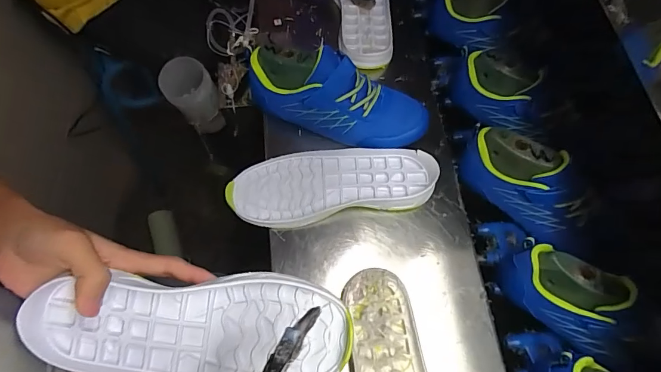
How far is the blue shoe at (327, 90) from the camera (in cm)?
50.6
